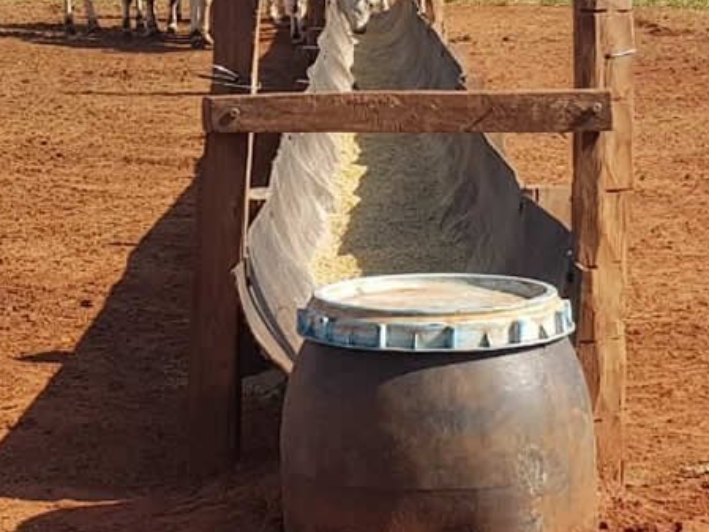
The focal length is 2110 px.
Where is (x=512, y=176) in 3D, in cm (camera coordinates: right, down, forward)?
(67, -38, 896)

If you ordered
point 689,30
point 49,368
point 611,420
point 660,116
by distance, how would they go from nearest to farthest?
point 611,420
point 49,368
point 660,116
point 689,30

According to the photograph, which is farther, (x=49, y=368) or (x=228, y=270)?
(x=49, y=368)

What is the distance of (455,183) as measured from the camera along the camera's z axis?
11421mm

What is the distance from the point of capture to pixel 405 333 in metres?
5.52

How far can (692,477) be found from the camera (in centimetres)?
680

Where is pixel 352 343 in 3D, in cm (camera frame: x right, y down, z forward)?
(0, 20, 555)

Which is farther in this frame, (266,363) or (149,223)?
(149,223)

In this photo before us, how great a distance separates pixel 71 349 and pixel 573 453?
3519mm

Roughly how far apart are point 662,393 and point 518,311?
8.12 feet

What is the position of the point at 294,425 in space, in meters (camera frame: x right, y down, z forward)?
(-0.16, 0.43, 5.75)

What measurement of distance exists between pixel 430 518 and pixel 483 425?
0.28 m

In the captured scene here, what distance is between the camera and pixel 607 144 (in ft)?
21.6

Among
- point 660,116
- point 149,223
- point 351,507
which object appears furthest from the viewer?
point 660,116

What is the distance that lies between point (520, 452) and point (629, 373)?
9.24 ft

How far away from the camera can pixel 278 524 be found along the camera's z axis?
615 centimetres

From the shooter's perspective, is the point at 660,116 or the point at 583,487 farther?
the point at 660,116

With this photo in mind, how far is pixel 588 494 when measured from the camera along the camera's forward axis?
5.87m

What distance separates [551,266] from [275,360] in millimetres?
1228

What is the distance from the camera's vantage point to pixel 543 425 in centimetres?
564

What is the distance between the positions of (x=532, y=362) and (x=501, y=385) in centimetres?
14

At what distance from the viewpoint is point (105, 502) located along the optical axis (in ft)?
21.8

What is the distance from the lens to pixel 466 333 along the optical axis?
5.53 m
